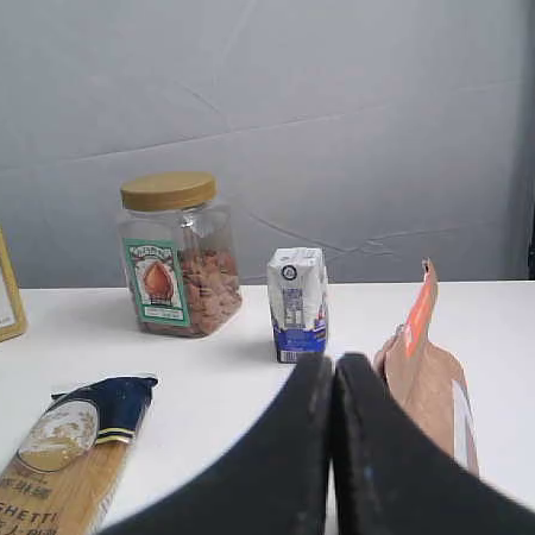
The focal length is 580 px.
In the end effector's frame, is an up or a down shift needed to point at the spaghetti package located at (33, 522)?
down
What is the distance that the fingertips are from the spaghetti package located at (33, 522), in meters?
0.330m
